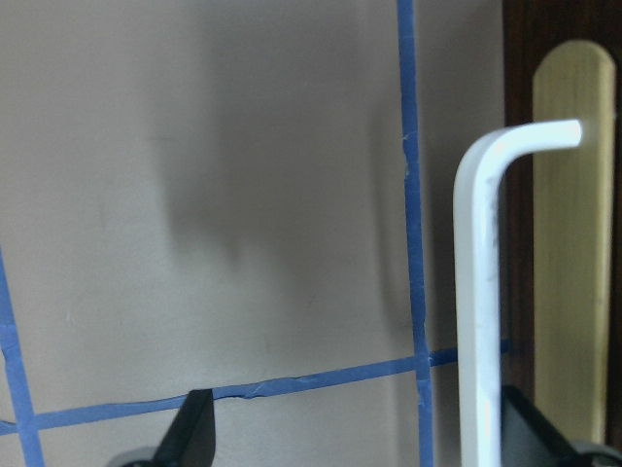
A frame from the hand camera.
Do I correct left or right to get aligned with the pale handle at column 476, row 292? Right
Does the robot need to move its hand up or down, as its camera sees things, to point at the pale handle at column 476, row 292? Up
